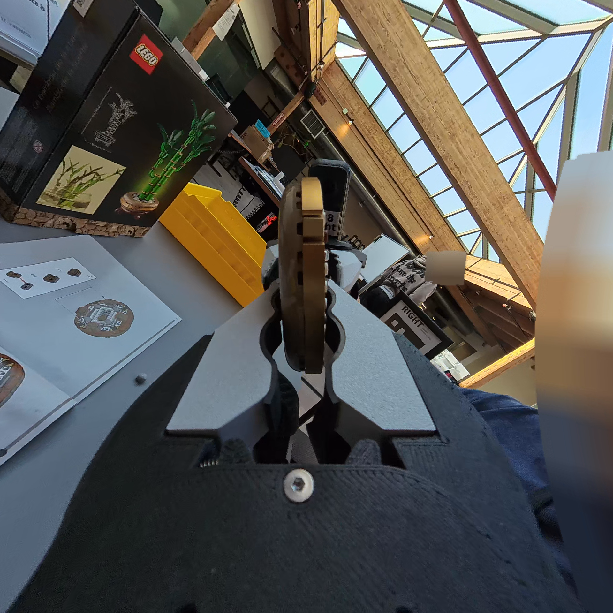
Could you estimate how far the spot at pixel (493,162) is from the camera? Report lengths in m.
3.908 metres
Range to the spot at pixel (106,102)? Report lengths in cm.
26.2 centimetres
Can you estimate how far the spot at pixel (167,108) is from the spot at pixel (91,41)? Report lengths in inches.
3.1 inches
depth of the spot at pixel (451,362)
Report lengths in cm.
478.1 centimetres
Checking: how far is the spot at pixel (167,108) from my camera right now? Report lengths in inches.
12.1 inches
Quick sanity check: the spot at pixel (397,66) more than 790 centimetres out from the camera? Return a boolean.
false
